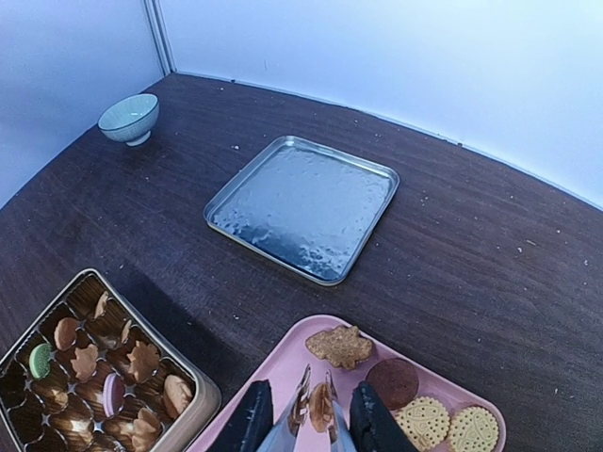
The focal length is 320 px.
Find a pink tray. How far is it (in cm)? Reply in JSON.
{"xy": [284, 366], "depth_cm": 25.8}
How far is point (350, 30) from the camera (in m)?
0.438
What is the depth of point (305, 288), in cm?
31.2
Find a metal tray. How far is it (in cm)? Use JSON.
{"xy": [306, 202], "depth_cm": 38.1}
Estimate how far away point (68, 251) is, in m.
0.347
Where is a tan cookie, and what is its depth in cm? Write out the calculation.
Location: (340, 346)
Opposite edges: (327, 359), (358, 328)
Size in pixels = √((358 - 327)² + (359 - 328)²) = 44 px
Actual size ≈ 3.7 cm
Depth = focal length × actual size / size in pixels = 320 × 3.7 / 44 = 26.9 cm
